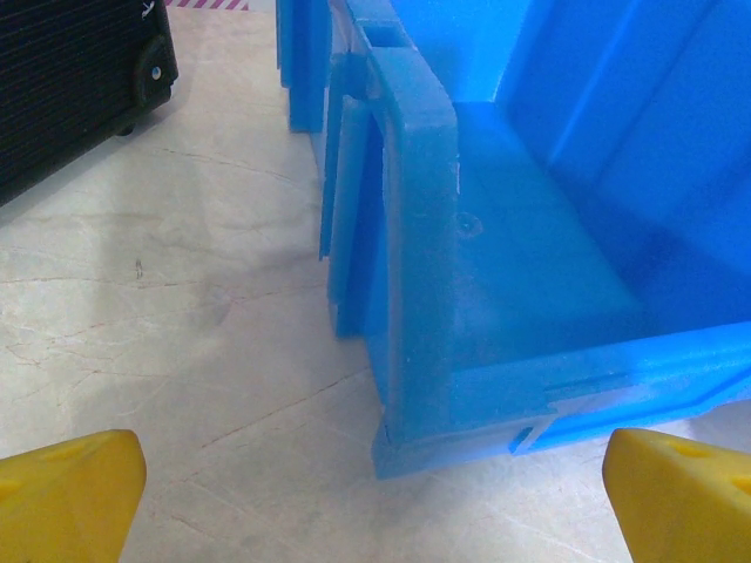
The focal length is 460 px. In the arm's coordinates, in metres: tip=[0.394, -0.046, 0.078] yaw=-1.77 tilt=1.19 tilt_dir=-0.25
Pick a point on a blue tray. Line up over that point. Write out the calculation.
Blue tray: at (411, 293)
Going straight down, the gripper lands at: (344, 534)
Error right in the picture ≈ 0.002 m
Error up in the picture ≈ 0.015 m
Picture right, in the arm's axes = (cos(yaw), sin(yaw)) = (cos(-1.77), sin(-1.77)) = (-0.198, -0.980)
Picture up, in the arm's axes = (-sin(yaw), cos(yaw)) = (0.980, -0.198)
Move = error right * picture right + error up * picture up = 0.002 * (-0.198, -0.980) + 0.015 * (0.980, -0.198) = (0.014, -0.005) m
Goal = tip + move = (0.394, -0.046) + (0.014, -0.005) = (0.408, -0.051) m
Length of the move = sqrt(0.014^2 + (-0.005)^2) = 0.015 m
Lined up before the move (within 0.02 m)? 0.015 < 0.02, so yes
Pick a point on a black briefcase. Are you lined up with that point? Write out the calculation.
Black briefcase: at (70, 82)
Going straight down, the gripper lands at: (344, 534)
Error right in the picture ≈ -0.123 m
Error up in the picture ≈ 0.152 m
Picture right, in the arm's axes = (cos(yaw), sin(yaw)) = (cos(-1.77), sin(-1.77)) = (-0.198, -0.980)
Picture up, in the arm's axes = (-sin(yaw), cos(yaw)) = (0.980, -0.198)
Move = error right * picture right + error up * picture up = -0.123 * (-0.198, -0.980) + 0.152 * (0.980, -0.198) = (0.173, 0.090) m
Goal = tip + move = (0.394, -0.046) + (0.173, 0.090) = (0.567, 0.044) m
Length of the move = sqrt(0.173^2 + 0.090^2) = 0.195 m
Lined up (within 0.02 m)? 0.195 >= 0.02, so no
